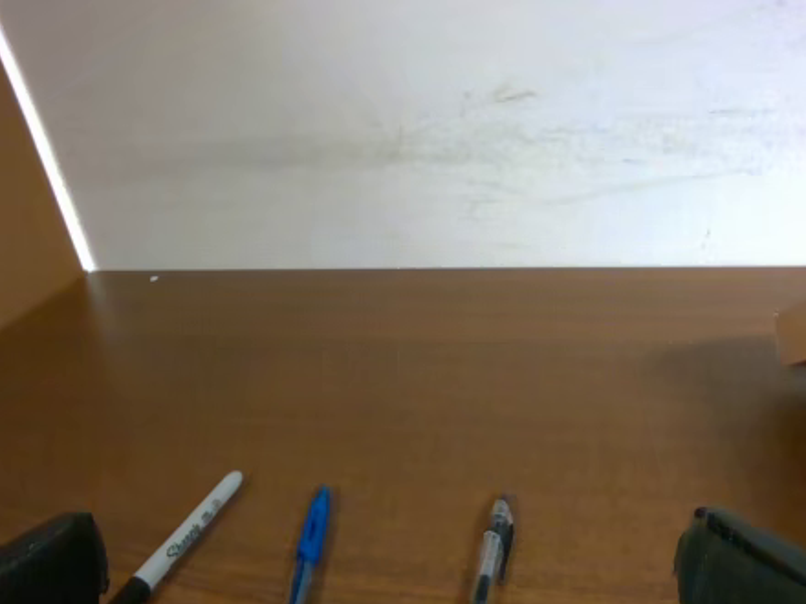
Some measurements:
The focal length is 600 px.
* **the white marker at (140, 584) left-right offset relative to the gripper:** left: 13.2cm
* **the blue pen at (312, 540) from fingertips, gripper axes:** left: 4.6cm, then down: 16.5cm, then forward: 16.1cm
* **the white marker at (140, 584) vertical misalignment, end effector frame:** down: 17.5cm
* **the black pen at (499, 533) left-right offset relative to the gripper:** right: 5.1cm
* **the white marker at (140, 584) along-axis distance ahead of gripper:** 14.1cm
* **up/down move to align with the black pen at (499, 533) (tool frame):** down: 15.8cm
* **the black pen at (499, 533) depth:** 30.8cm
